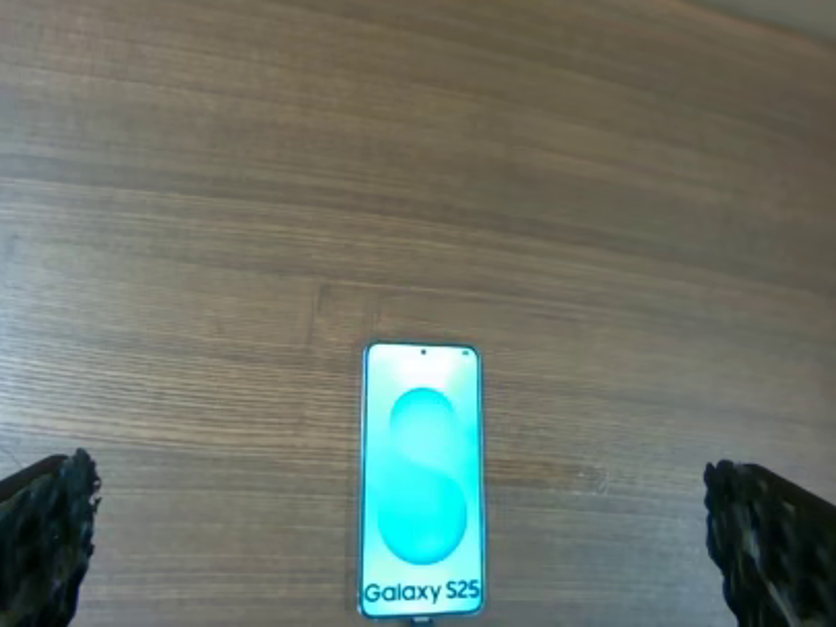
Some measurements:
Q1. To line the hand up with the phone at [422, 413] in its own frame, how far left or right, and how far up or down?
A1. right: 0.6 cm; down: 17.6 cm

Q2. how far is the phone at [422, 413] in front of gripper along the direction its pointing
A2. 23.3 cm

